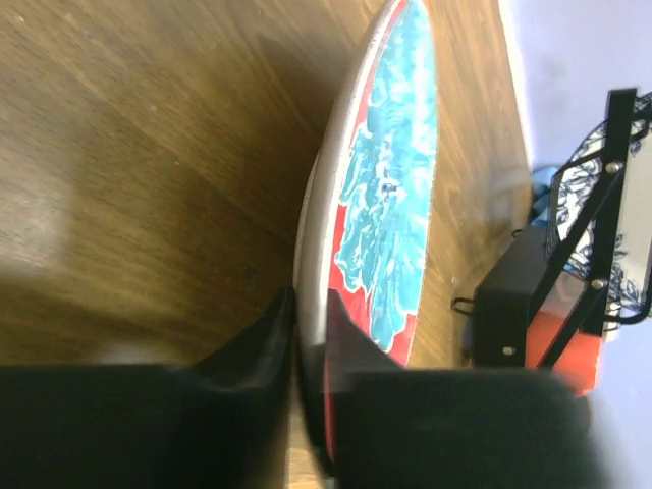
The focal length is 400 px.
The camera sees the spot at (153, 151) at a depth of 13 centimeters.
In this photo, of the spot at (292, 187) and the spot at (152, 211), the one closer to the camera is the spot at (152, 211).
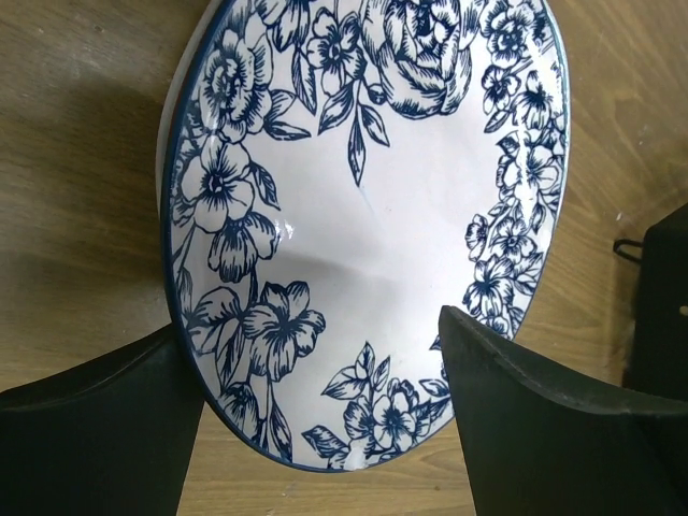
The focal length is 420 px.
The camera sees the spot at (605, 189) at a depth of 31 centimeters.
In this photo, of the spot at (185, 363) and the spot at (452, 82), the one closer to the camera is the spot at (185, 363).
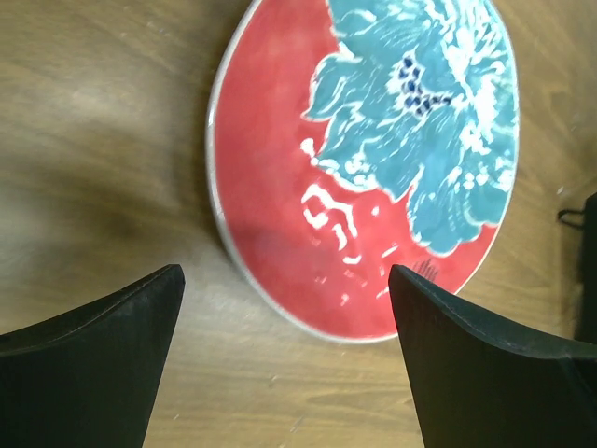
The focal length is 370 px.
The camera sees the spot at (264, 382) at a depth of 22 centimeters.
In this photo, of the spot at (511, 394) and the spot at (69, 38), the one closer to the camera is the spot at (511, 394).
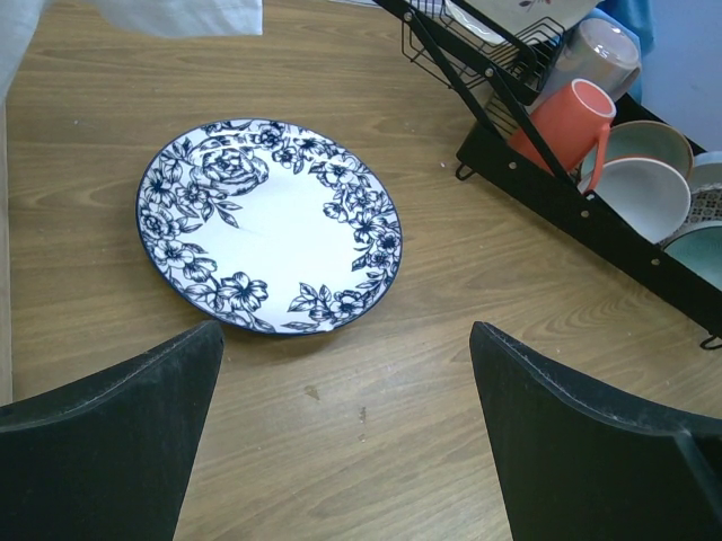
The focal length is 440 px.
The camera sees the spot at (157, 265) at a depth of 30 centimeters.
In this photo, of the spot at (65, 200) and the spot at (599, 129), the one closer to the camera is the spot at (65, 200).
